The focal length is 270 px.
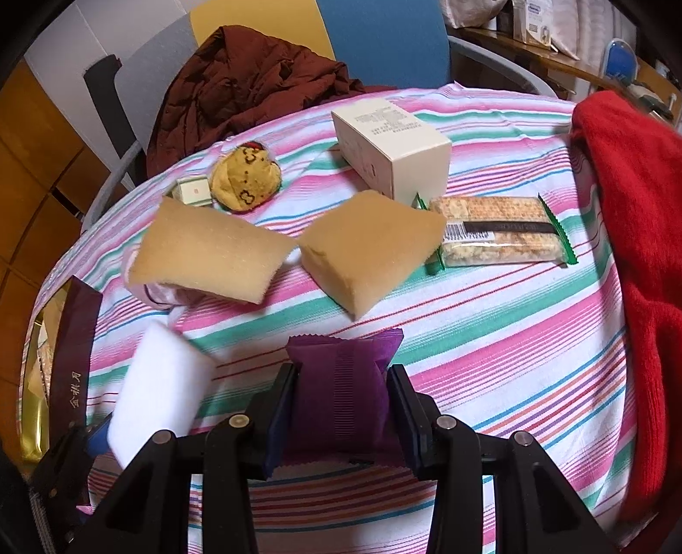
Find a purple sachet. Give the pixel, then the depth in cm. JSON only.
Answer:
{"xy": [342, 387], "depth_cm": 9.5}

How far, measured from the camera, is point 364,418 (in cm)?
8.7

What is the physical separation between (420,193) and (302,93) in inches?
17.16

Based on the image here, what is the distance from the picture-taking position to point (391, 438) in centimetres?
8.5

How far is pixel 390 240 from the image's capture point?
0.14m

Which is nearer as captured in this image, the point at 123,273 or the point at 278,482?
the point at 278,482

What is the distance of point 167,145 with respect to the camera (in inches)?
25.79

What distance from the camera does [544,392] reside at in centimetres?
10.6

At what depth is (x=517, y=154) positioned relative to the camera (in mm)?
204

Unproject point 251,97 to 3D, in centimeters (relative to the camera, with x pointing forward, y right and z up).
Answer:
(56.5, -23.6, 48.6)

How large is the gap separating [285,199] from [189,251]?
4.53 inches

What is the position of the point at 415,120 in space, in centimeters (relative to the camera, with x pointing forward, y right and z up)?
(17.1, 5.5, 11.9)

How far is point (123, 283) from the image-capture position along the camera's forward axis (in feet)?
0.75

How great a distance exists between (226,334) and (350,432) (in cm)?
11.5

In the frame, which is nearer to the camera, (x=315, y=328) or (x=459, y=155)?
(x=315, y=328)

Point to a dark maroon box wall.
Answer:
[76, 344]

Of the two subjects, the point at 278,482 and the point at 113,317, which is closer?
the point at 278,482

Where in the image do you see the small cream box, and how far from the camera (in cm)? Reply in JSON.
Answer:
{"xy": [193, 191], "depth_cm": 20.7}

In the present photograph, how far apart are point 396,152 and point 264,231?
93 millimetres

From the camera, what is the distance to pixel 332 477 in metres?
0.11
